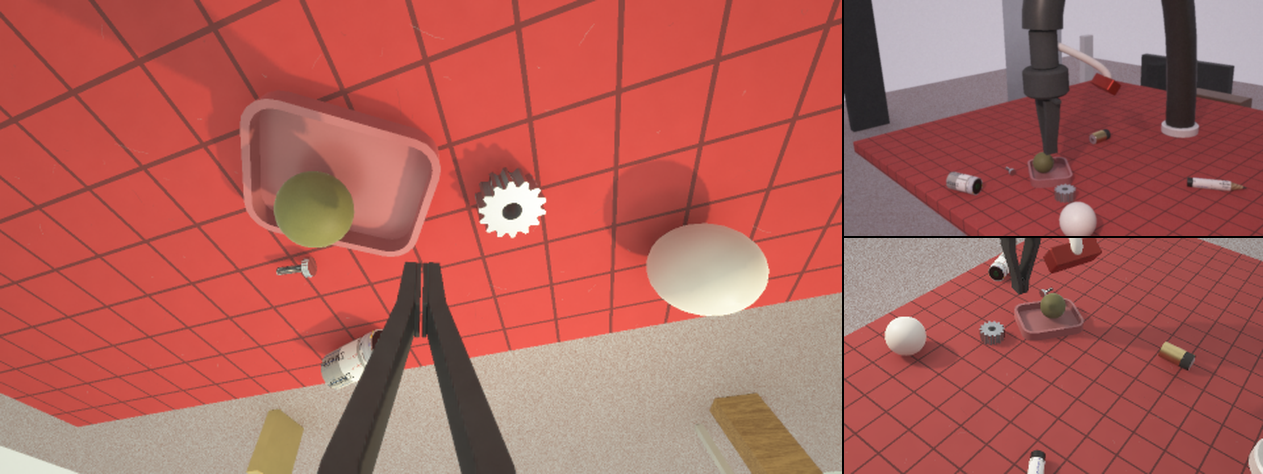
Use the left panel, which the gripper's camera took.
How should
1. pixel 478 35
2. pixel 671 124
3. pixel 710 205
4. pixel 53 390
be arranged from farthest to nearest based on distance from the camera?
pixel 53 390 > pixel 710 205 > pixel 671 124 > pixel 478 35

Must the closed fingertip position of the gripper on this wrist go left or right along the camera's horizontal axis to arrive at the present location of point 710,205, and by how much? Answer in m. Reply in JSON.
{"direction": "right", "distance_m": 0.184}

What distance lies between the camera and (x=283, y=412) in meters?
2.354

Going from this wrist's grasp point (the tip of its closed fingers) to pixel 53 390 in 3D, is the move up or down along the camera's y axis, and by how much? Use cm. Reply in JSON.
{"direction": "down", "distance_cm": 15.2}

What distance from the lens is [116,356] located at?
0.317m

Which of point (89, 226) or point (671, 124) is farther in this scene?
point (89, 226)

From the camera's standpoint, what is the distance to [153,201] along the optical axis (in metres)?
0.208

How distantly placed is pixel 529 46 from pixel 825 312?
2.533m

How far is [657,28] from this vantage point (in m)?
0.148

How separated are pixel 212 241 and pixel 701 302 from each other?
31.3 centimetres

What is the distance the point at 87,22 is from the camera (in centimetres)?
14.9

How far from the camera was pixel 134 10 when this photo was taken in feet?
0.478

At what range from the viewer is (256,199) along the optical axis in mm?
195

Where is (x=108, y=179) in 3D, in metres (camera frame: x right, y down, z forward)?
(-0.193, -0.035, 0.198)

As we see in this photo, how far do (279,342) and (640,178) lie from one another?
0.314 m

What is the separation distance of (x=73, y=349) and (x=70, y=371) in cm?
4.8

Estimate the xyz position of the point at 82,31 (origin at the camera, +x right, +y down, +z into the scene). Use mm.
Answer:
(-159, -96, 151)

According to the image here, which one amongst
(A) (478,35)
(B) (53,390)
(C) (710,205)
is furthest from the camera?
(B) (53,390)

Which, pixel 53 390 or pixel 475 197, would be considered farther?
pixel 53 390

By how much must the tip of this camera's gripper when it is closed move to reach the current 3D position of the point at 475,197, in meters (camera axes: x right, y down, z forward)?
(0.033, -0.044, 0.050)

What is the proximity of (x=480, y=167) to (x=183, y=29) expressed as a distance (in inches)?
6.37

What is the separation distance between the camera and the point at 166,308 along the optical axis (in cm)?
27.3

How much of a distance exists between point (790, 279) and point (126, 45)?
17.74 inches

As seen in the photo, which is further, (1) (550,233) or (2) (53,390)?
(2) (53,390)

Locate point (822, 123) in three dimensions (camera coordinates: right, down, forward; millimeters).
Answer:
(216, -61, 174)

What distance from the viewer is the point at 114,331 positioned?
0.293m

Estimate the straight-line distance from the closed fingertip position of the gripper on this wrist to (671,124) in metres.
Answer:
0.160
